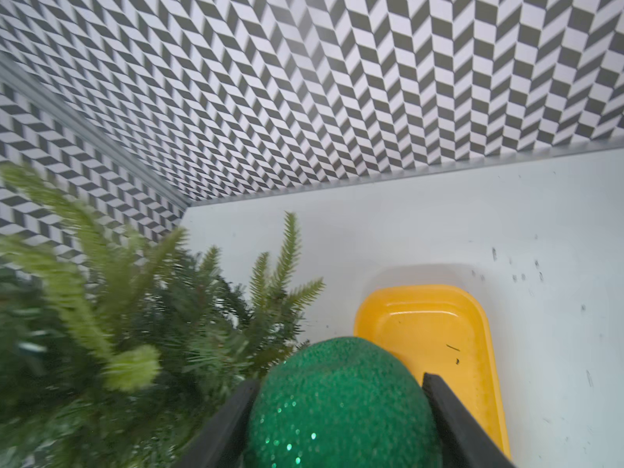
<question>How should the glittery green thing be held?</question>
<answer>Gently, by its sides</answer>
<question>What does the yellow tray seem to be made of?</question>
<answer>It seems to be made of plastic.</answer>
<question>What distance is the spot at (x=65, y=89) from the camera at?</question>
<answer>~56.9 cm</answer>
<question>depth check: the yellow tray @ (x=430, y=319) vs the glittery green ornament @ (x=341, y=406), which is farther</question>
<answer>The yellow tray</answer>
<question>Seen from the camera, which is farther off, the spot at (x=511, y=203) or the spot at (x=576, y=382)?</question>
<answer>The spot at (x=511, y=203)</answer>
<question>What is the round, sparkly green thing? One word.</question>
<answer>Bauble</answer>
